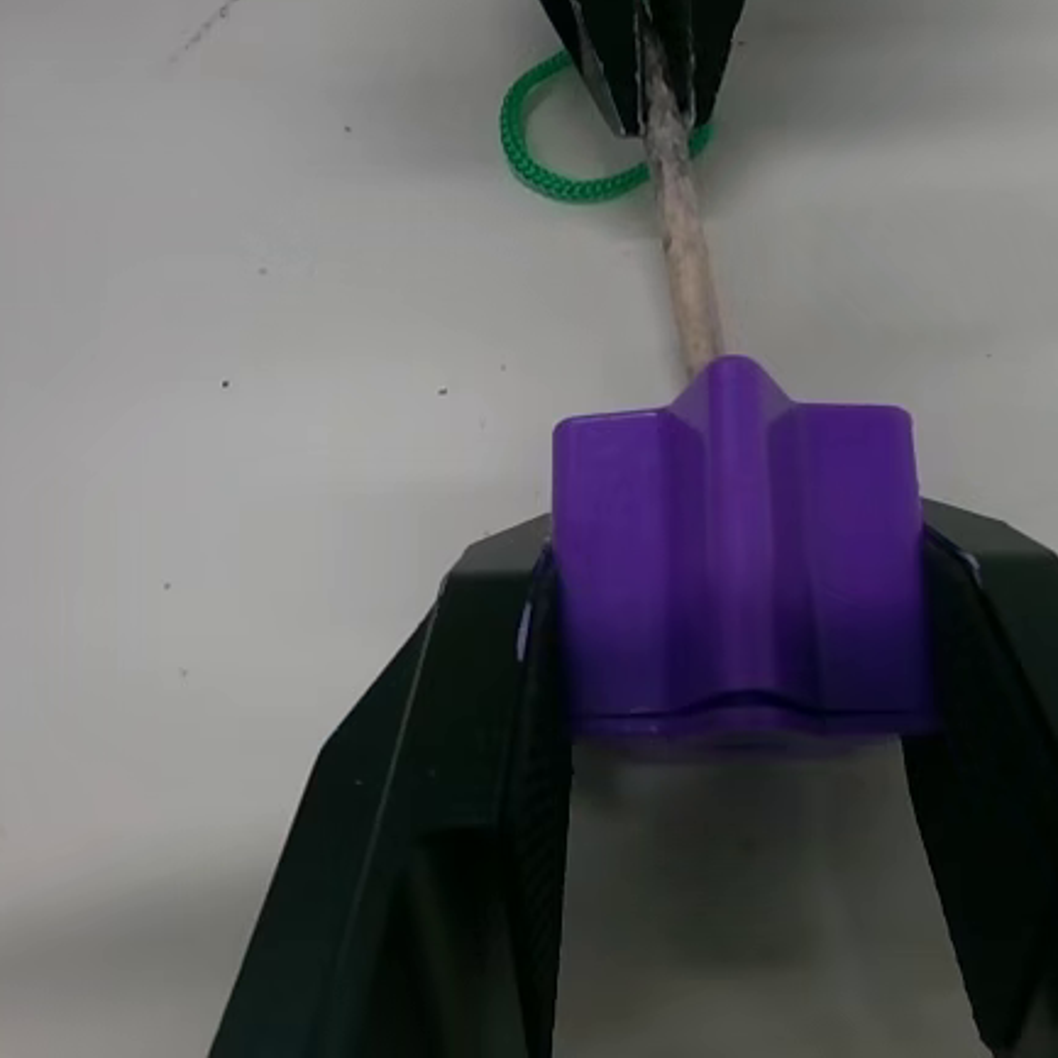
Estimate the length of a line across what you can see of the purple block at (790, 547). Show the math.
Physical span ≈ 3.0 cm
Edge pixels: (559, 564), (919, 539)
Apparent span = √((919 − 559)² + (564 − 539)²) = 361 px
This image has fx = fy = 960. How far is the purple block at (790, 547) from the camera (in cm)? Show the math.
Depth = focal length × physical span ÷ apparent span = 960 × 3.0 ÷ 361 = 8.0 cm
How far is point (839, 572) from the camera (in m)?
0.077
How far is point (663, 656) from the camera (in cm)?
7.5
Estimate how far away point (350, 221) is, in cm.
11.6
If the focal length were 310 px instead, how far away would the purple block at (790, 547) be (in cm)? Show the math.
Depth = focal length × physical span ÷ apparent span = 310 × 3.0 ÷ 361 = 2.6 cm
